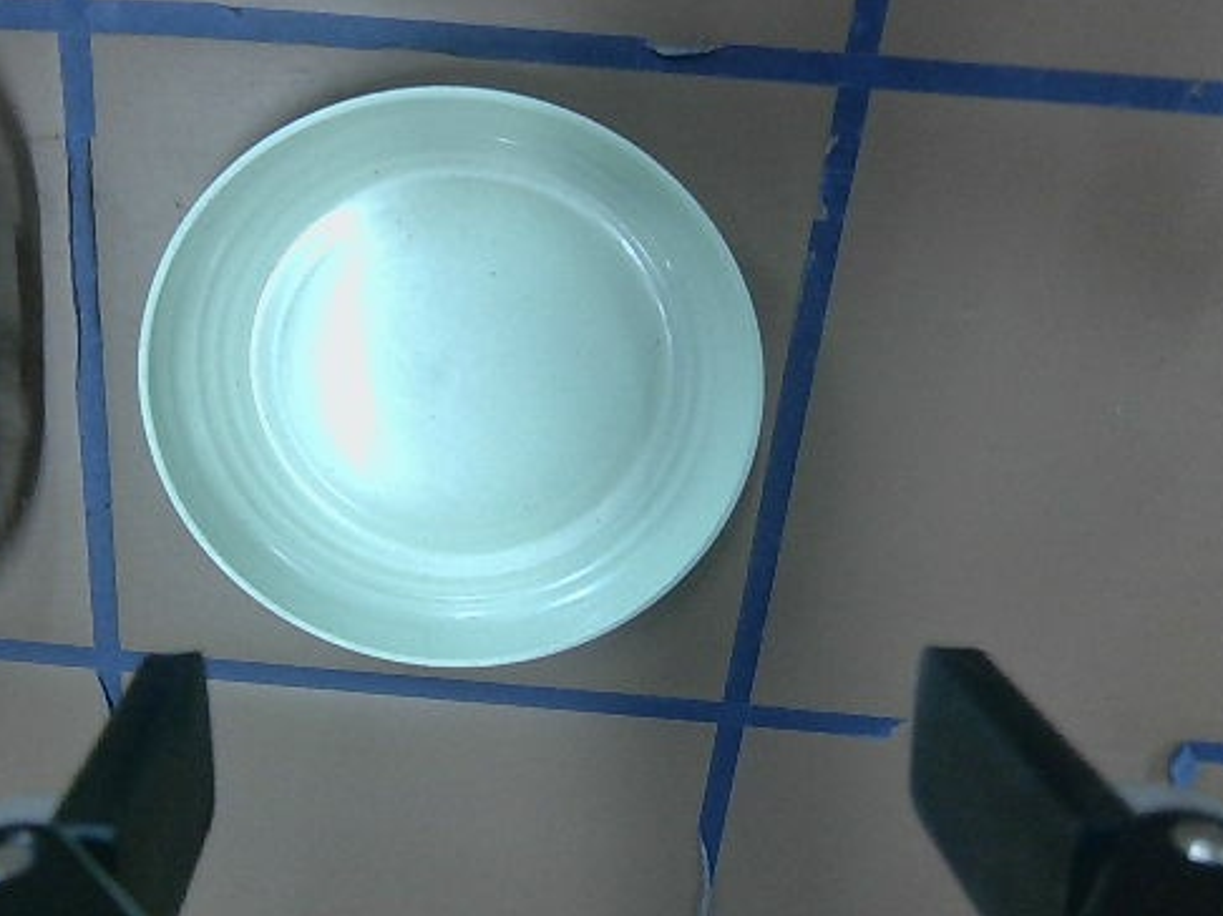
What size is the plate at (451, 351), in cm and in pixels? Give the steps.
Real size ≈ 19.6 cm
Opposite edges: (139, 377), (761, 377)
Size in the image = 761 - 139 = 622 px
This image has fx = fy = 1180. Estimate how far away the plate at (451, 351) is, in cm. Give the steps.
Distance = focal length * real size / size in the image = 1180 * 19.6 / 622 = 37.2 cm
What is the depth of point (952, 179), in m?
0.362
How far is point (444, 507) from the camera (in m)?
0.407
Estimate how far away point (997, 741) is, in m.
0.121
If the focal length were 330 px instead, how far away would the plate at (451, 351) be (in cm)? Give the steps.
Distance = focal length * real size / size in the image = 330 * 19.6 / 622 = 10.4 cm
